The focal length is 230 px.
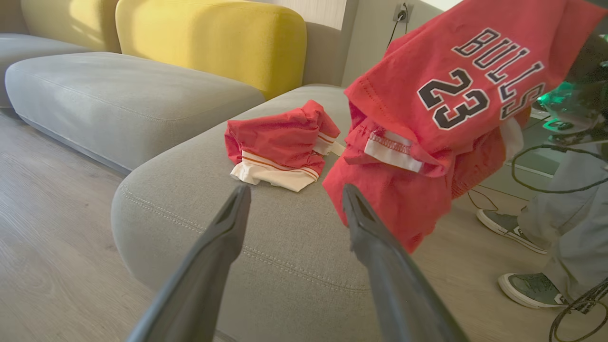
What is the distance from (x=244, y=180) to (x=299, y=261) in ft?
0.523

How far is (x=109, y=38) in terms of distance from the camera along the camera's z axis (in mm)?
1345

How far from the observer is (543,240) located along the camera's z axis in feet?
2.559

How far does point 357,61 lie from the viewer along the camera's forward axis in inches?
53.63

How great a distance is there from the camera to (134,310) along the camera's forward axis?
527mm

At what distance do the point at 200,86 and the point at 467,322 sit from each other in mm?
1115

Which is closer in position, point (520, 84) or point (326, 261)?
point (520, 84)

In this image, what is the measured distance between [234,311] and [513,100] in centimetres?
42.1

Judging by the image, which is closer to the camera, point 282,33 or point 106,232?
point 106,232

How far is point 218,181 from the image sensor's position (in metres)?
0.415

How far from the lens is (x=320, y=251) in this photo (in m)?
0.332

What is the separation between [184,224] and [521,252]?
1.135 m

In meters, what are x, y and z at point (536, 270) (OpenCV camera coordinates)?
(0.823, 0.374, 0.771)

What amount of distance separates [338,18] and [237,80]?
0.564 m

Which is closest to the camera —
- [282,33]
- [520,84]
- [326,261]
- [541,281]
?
[520,84]

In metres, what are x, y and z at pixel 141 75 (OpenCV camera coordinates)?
(-0.630, -0.348, 0.899)

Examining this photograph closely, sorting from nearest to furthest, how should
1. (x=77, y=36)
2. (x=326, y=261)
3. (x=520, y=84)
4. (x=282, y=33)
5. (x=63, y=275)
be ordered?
(x=520, y=84) < (x=326, y=261) < (x=63, y=275) < (x=282, y=33) < (x=77, y=36)

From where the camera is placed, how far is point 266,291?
0.323 metres

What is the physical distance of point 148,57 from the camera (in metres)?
1.260

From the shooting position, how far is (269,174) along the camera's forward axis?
0.409 m

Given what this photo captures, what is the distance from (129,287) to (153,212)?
353mm

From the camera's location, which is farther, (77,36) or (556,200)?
(77,36)

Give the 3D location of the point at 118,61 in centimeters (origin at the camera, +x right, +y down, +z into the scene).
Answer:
(-84.1, -46.8, 103.5)
